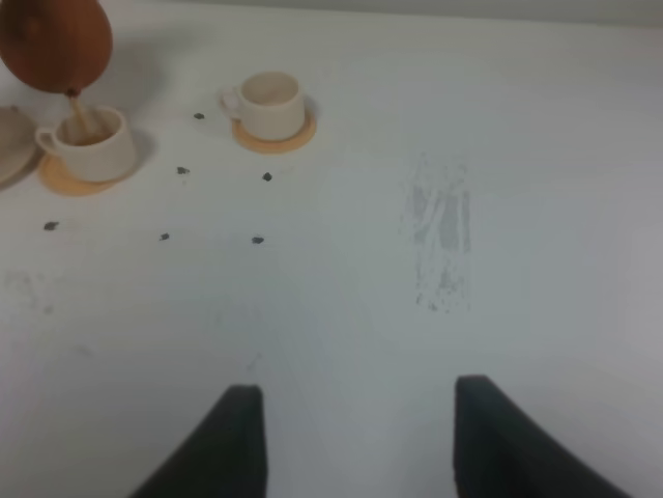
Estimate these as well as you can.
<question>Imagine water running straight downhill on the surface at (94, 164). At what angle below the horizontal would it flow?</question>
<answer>About 83 degrees.</answer>
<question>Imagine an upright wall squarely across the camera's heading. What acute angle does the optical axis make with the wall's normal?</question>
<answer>About 47 degrees.</answer>
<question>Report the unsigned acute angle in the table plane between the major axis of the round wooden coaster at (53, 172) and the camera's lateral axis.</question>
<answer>About 17 degrees.</answer>
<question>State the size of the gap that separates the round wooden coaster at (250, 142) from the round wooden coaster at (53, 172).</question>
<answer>About 0.10 metres.</answer>
